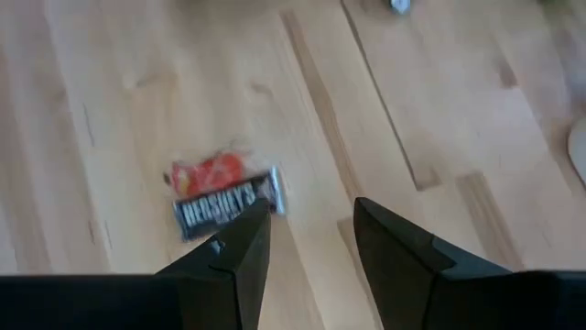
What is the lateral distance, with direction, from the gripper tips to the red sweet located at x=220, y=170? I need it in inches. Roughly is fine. Left: 2 inches.
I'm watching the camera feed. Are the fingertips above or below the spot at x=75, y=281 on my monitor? Above.
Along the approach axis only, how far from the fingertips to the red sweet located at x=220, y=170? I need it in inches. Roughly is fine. 4 inches.
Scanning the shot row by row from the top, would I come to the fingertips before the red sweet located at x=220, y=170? No.
